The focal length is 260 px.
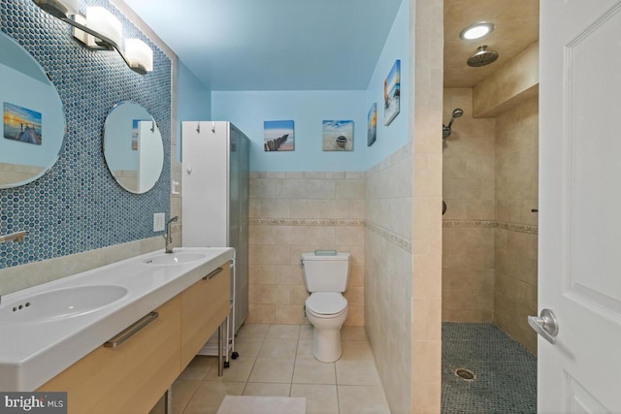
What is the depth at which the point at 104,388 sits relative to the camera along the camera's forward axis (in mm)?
763

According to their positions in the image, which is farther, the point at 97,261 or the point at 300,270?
the point at 300,270

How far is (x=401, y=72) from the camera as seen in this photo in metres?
1.47

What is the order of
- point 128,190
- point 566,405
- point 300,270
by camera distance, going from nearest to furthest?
1. point 566,405
2. point 128,190
3. point 300,270

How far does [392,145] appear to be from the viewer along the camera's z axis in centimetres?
166

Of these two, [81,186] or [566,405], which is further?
[81,186]

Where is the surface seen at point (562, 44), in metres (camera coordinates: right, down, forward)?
(0.60, -0.39, 0.62)

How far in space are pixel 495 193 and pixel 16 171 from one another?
333 cm

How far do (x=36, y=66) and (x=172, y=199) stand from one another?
108 centimetres

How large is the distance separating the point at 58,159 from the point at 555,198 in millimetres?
1799

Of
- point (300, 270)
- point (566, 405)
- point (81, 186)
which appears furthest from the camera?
point (300, 270)

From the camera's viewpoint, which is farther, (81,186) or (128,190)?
(128,190)

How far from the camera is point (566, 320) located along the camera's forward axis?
59cm

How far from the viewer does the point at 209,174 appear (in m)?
2.10

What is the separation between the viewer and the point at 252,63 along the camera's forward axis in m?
2.18

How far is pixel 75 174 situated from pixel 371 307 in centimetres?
222

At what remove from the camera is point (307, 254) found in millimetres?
2496

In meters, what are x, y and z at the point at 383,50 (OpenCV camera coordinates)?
(0.54, -1.15, 1.92)

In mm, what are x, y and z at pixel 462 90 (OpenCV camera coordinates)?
(1498, -1149, 2564)

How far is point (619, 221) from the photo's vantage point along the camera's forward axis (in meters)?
0.47

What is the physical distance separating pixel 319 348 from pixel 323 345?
0.05m

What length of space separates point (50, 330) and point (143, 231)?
1095mm

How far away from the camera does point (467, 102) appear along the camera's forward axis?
2562 mm
